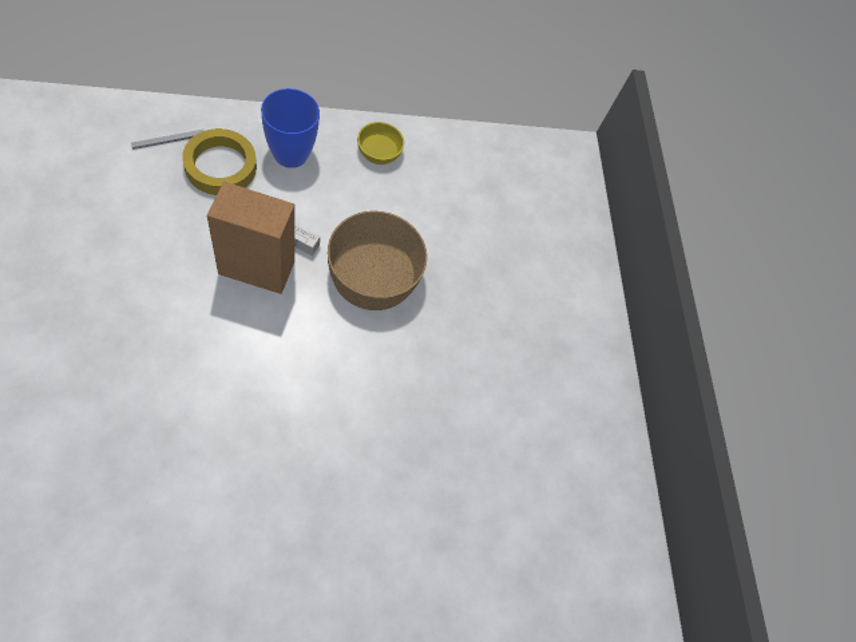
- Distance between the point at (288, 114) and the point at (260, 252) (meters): 0.280
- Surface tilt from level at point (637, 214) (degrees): 90
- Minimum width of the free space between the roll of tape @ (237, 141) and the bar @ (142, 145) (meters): 0.010
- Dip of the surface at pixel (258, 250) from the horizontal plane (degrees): 90
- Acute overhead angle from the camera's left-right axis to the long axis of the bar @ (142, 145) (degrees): 22
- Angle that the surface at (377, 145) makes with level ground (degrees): 0
